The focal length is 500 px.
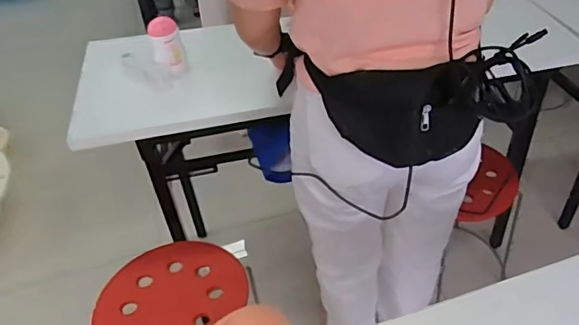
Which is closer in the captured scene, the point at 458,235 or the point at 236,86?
the point at 236,86

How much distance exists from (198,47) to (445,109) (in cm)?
63.7

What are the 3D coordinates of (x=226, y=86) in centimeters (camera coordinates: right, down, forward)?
(-13.8, -17.6, 118.3)

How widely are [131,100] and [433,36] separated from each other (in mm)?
726

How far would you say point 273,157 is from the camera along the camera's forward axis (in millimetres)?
1149

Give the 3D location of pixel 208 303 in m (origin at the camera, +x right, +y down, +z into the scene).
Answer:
(-0.161, 0.293, 1.103)

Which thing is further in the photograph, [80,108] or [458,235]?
[458,235]

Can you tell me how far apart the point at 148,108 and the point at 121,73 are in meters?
0.095

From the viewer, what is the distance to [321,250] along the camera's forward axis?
1.052 metres

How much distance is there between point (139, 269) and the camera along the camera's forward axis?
1158mm

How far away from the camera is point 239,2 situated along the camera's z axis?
739 millimetres

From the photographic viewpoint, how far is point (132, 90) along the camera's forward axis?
1.166 m

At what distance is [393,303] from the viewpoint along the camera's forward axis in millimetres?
1251

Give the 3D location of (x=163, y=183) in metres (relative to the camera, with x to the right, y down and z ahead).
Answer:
(-0.263, 0.043, 1.142)

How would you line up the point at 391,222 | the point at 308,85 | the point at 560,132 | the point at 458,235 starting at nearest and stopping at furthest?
the point at 308,85, the point at 391,222, the point at 458,235, the point at 560,132

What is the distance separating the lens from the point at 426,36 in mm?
694

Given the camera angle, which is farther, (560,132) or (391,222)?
(560,132)

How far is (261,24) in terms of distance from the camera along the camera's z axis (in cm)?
77.5

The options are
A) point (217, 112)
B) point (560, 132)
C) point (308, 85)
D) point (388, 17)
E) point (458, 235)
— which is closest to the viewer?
point (388, 17)

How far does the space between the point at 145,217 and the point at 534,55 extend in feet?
5.215

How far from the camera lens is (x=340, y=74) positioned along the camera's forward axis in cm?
72.5

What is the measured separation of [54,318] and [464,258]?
151.2 centimetres

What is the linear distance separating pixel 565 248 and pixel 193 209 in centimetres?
127.2
